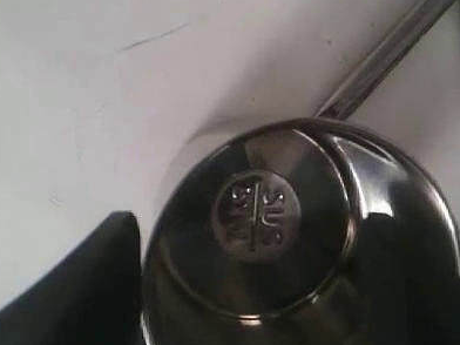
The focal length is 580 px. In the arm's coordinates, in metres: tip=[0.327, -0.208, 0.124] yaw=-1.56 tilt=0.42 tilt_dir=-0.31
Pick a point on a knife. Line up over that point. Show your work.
Knife: at (390, 55)
Spot straight below the gripper: (210, 193)
Offset right in the image ≈ 0.071 m
Offset up in the image ≈ 0.053 m
Image right, in the arm's axes = (cos(yaw), sin(yaw)) = (cos(-1.56), sin(-1.56)) = (0.011, -1.000)
Image up, in the arm's axes = (-sin(yaw), cos(yaw)) = (1.000, 0.011)
Move = offset right × image right + offset up × image up = 0.071 × (0.011, -1.000) + 0.053 × (1.000, 0.011) = (0.054, -0.070) m
New position = tip + move = (0.327, -0.208) + (0.054, -0.070) = (0.381, -0.278) m
Length of the move = √(0.054² + (-0.070)²) = 0.088 m
Lined up already (within 0.02 m)? 0.088 ≥ 0.02, so no
